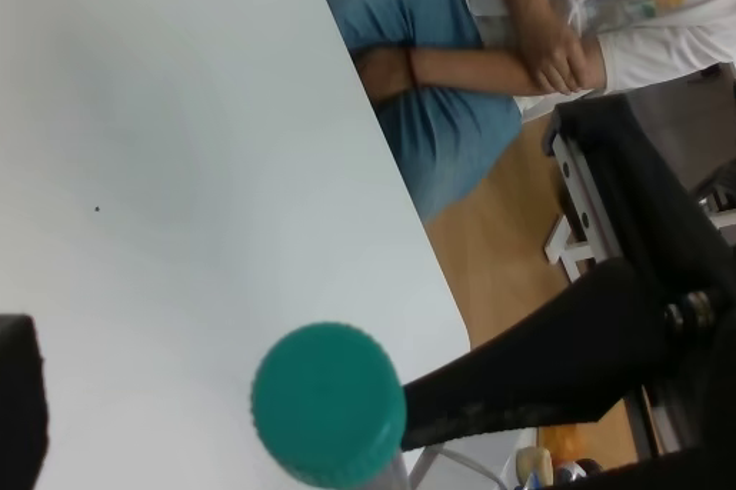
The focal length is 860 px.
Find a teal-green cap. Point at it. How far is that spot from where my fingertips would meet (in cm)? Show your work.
Where the fingertips would meet: at (373, 370), depth ≈ 12.4 cm
Teal-green cap: at (326, 390), depth ≈ 11.0 cm
Ahead = object depth − fingertip depth = 11.0 − 12.4 = -1.4 cm
Right of the fingertips ≈ -0.6 cm
Down from the fingertips ≈ -0.1 cm
Total distance = √(ahead² + right² + down²) = √((-1.4)² + (-0.6)² + (-0.1)²) = 1.5 cm
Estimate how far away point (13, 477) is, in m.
0.101
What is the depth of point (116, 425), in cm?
34.4
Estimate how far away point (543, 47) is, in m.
1.069
